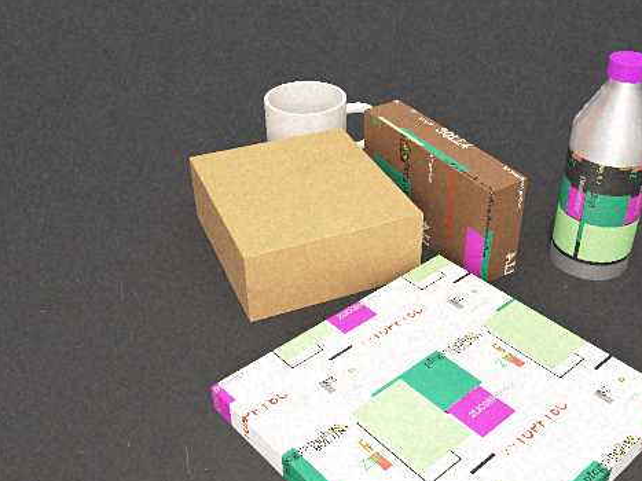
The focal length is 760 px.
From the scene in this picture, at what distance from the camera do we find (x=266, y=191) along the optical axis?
629 mm

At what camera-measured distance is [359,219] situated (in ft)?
1.940

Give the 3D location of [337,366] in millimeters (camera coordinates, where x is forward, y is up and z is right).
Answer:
(518, -86, 11)

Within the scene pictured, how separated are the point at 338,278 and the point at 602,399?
8.52 inches

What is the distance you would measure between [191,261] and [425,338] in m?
0.227

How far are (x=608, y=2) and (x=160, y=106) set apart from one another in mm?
763

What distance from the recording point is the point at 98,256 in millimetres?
668

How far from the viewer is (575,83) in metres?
0.954

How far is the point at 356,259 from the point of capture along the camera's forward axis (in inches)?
23.46

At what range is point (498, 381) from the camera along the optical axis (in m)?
0.502

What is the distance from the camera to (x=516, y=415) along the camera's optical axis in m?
0.477

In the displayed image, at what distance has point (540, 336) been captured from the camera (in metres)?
0.537

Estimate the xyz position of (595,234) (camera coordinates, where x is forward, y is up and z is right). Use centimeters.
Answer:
(59.7, 0.5, 22.0)

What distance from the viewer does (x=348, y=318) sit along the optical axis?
0.559 metres

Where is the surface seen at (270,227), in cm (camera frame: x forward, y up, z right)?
(58.5, 1.0, -3.9)
